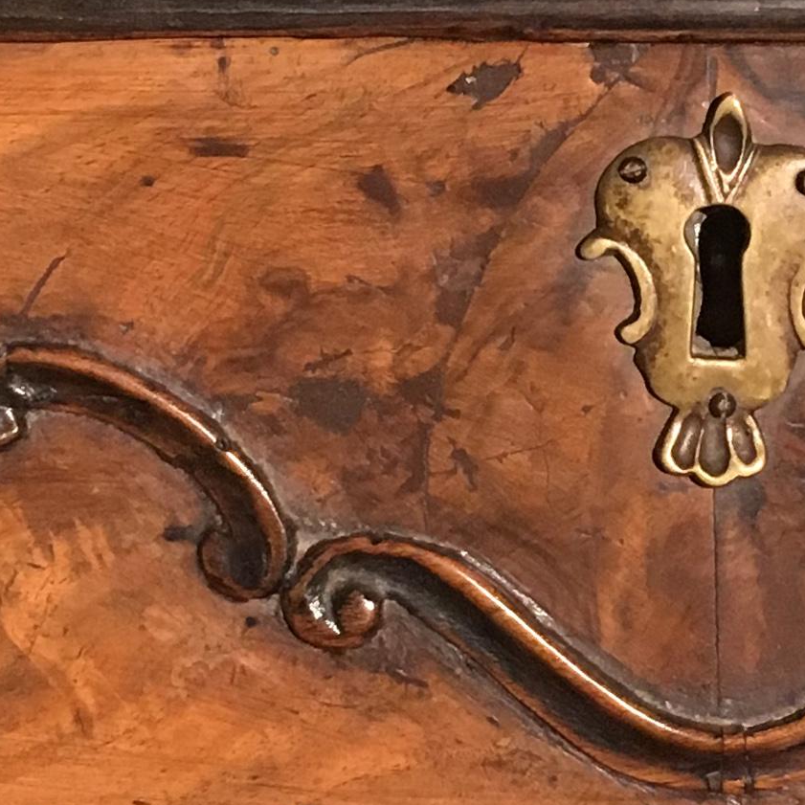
Prompt: Tell me the actual length of the dark keyhole opening. Measure in inches. Leave out the unit.
Response: 1.1

Prompt: Looking at this photo, what's the depth of the dark keyhole opening (inches)? Leave out the unit.
Response: 17.4

Prompt: How far is the keyhole plate from where the picture was taken (inches)? Leave out the unit.
Response: 17.3

